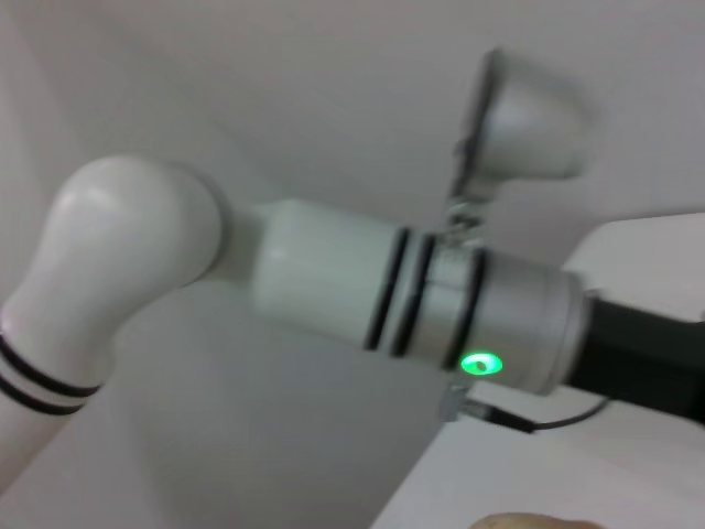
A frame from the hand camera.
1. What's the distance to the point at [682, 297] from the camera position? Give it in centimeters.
approximately 60.8 centimeters
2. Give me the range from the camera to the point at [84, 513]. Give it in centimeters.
approximately 111.8 centimeters
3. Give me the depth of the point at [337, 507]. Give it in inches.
approximately 48.7 inches
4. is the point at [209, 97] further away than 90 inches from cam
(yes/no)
no
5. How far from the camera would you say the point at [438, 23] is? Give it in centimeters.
approximately 68.5 centimeters
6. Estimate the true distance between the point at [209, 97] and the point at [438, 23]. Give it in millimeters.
approximately 557 millimeters
